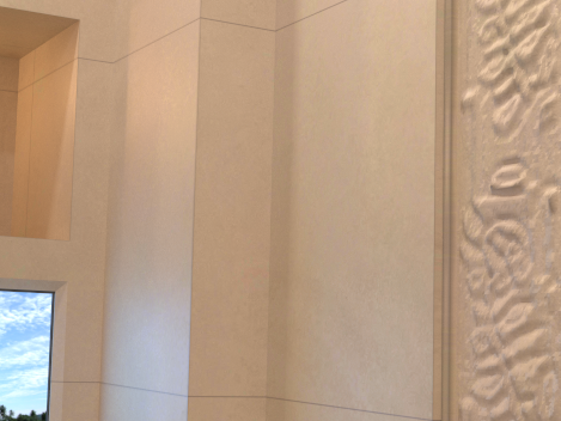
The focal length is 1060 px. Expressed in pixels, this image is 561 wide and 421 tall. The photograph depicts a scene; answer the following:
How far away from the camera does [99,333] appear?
81.1 inches

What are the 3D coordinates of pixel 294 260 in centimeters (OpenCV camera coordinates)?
(2, 8, 178)

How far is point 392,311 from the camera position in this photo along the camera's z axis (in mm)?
1550

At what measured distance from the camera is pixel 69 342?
6.64 feet

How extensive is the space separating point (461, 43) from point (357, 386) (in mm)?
521

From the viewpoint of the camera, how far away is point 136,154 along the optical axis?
6.52ft

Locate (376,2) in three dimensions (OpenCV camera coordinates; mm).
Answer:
(144, -316, 1646)

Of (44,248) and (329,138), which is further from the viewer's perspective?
(44,248)

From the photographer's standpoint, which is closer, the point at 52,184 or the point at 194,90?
the point at 194,90

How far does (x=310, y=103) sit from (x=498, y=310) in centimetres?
53

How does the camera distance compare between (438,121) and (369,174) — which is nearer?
(438,121)

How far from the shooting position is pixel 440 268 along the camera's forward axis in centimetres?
149

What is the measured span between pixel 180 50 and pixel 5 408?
0.75 m

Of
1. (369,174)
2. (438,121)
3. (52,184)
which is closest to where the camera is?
(438,121)

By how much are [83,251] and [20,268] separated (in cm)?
13

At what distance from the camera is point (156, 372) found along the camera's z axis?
72.6 inches

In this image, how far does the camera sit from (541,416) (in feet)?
4.38

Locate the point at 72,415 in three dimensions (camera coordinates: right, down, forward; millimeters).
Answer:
(-401, 396, 2015)

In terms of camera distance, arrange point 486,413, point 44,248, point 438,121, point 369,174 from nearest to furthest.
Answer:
point 486,413 → point 438,121 → point 369,174 → point 44,248

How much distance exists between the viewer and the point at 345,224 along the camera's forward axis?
5.47 feet

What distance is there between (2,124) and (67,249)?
482mm

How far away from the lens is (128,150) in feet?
6.64

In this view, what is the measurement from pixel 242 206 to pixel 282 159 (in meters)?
0.11
